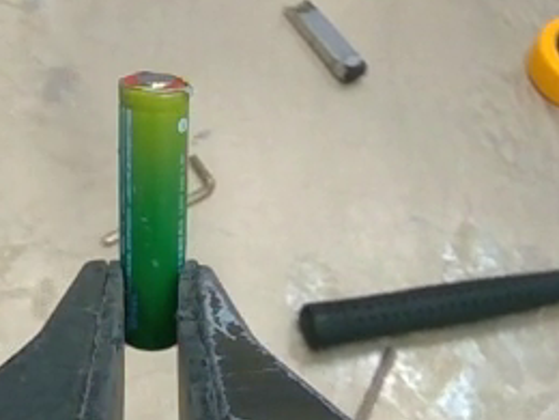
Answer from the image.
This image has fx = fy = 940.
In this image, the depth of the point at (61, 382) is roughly 9.2 cm.
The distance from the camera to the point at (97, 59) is 47.1 cm.
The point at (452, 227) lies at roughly 45.5 cm from the camera.
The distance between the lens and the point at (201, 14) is 50.0 cm.
